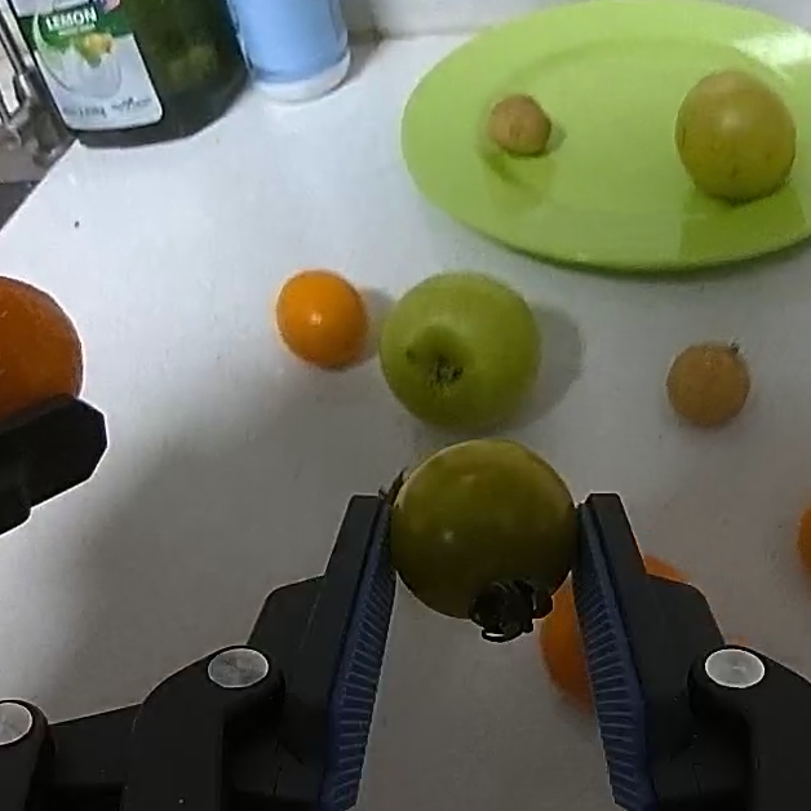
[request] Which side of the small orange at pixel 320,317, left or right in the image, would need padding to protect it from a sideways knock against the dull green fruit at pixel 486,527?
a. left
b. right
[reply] b. right
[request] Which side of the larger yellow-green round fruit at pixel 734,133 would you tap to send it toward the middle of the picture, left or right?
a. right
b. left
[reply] a. right
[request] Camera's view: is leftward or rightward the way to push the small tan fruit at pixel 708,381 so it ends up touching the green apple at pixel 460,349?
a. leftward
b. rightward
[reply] a. leftward
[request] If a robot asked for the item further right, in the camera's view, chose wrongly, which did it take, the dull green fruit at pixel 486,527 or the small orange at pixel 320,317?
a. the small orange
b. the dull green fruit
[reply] a. the small orange
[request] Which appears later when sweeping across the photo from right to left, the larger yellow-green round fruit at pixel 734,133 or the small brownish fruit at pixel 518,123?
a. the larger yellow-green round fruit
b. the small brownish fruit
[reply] b. the small brownish fruit
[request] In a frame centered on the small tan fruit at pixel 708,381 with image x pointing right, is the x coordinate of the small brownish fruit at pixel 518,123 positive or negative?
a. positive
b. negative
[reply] b. negative
